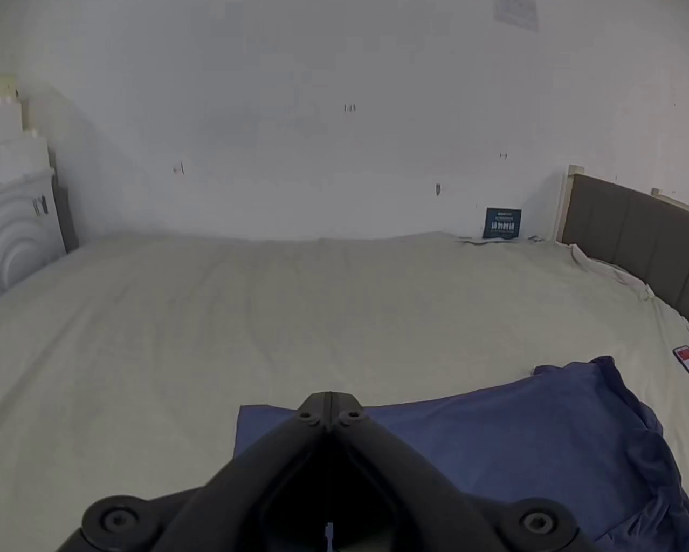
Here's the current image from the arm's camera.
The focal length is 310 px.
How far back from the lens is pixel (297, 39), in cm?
Around 82.6 cm.
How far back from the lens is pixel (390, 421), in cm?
Around 37.1 cm.
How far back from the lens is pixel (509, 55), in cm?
Around 85.9 cm.
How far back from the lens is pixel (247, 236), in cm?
Around 111.4 cm.
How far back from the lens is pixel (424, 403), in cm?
Around 40.2 cm.
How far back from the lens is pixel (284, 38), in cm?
Around 82.0 cm.
